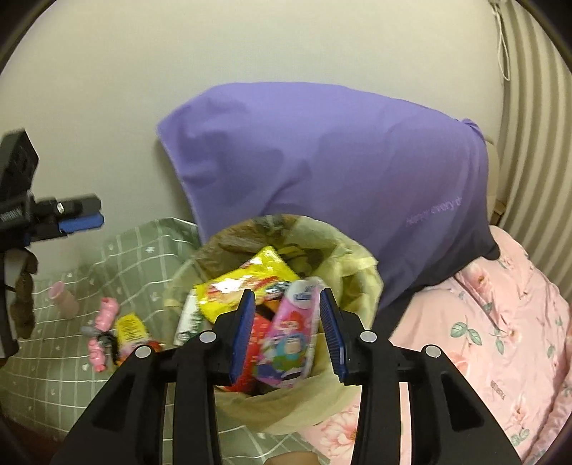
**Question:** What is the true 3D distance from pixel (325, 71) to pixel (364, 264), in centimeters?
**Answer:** 40.5 centimeters

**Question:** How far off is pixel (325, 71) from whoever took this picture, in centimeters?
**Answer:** 35.4 centimeters

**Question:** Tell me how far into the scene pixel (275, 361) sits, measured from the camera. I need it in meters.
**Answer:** 0.172 meters

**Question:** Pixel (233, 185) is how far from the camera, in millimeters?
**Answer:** 309 millimeters

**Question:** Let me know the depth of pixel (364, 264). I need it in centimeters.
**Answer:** 18.8 centimeters

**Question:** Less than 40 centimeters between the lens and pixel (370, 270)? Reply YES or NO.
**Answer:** YES

